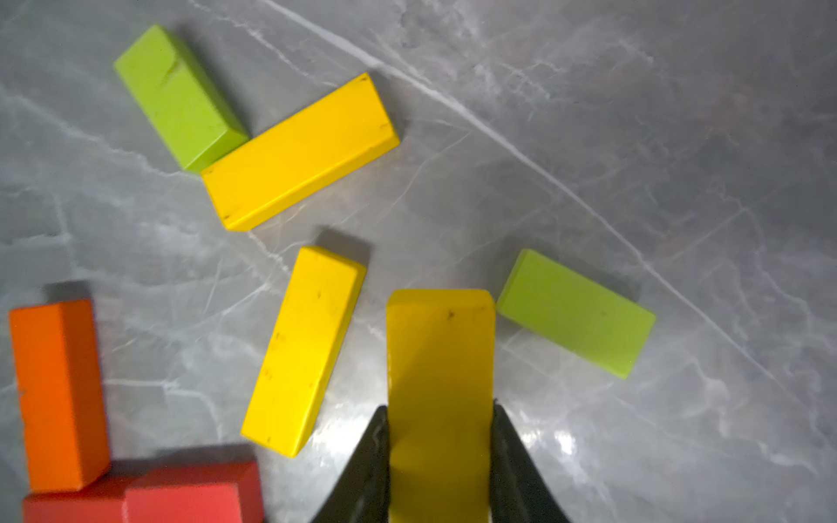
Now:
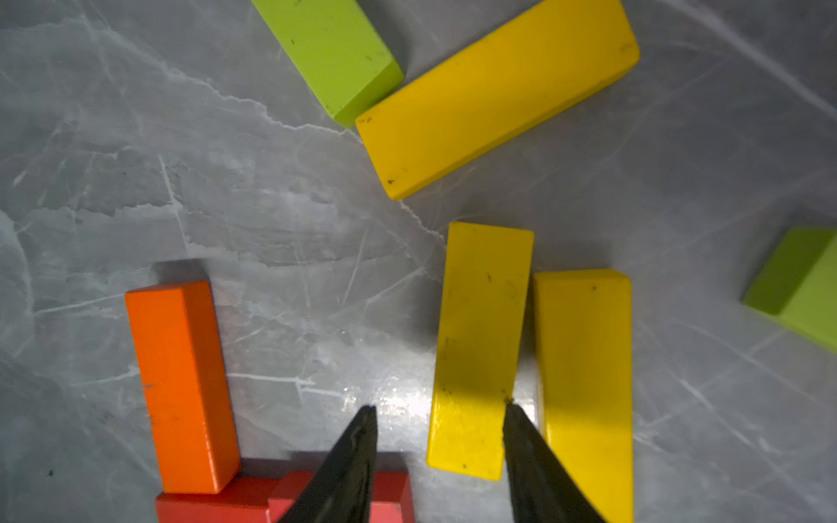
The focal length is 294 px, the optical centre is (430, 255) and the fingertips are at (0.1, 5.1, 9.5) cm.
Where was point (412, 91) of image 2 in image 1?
[242, 152]
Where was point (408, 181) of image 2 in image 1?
[240, 216]
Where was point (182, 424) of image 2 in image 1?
[51, 426]
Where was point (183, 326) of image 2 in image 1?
[57, 338]
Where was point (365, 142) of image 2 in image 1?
[208, 187]
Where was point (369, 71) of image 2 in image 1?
[211, 137]
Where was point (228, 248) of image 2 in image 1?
[109, 270]
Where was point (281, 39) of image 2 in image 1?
[148, 112]
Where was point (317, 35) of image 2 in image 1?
[173, 110]
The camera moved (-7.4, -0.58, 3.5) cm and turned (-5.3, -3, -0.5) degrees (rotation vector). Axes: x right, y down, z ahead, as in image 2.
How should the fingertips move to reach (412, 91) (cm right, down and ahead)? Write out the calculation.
Same point in image 1: (242, 152)
Lens distortion: small
Corrected for the turn = (242, 152) rotated by (5.3, 3, 0.5) degrees = (258, 123)
Shift in x = 258 - 412 = -154 px
Pixels from centre = 258 - 430 = -172 px
Depth = (focal length × move right - pixels from centre × move ahead) / shift = (294 × (-7.4) - (-172) × 3.5) / (-154) = (-2175.6 - (-602)) / (-154) = -1573.6 / (-154) = 10.2 cm
Right of the camera ≈ -0.6 cm
Down from the camera ≈ -5.3 cm
Offset = (right, down, depth) - fingertips = (-0.6, -5.3, 10.2) - (0.1, 5.1, 9.5) = (-0.7, -10.4, 0.7) cm
Is that point where the fingertips would close? no
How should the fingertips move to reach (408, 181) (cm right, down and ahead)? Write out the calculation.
Same point in image 1: (240, 216)
Lens distortion: small
Corrected for the turn = (240, 216) rotated by (5.3, 3, 0.5) degrees = (259, 188)
Shift in x = 259 - 408 = -149 px
Pixels from centre = 259 - 430 = -171 px
Depth = (focal length × move right - pixels from centre × move ahead) / shift = (294 × (-7.4) - (-171) × 3.5) / (-149) = (-2175.6 - (-598.5)) / (-149) = -1577.1 / (-149) = 10.6 cm
Right of the camera ≈ -0.8 cm
Down from the camera ≈ -2.5 cm
Offset = (right, down, depth) - fingertips = (-0.8, -2.5, 10.6) - (0.1, 5.1, 9.5) = (-0.9, -7.6, 1.1) cm
Is that point where the fingertips would close? no
